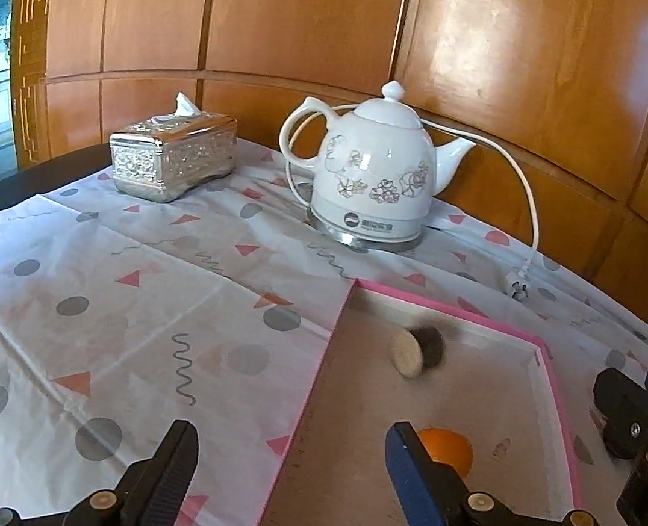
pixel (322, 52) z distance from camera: 54 centimetres
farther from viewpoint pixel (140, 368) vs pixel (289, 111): pixel (289, 111)
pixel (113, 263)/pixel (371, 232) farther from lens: pixel (371, 232)
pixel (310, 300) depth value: 33 centimetres
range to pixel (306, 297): 33 centimetres
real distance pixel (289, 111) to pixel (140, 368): 52 centimetres
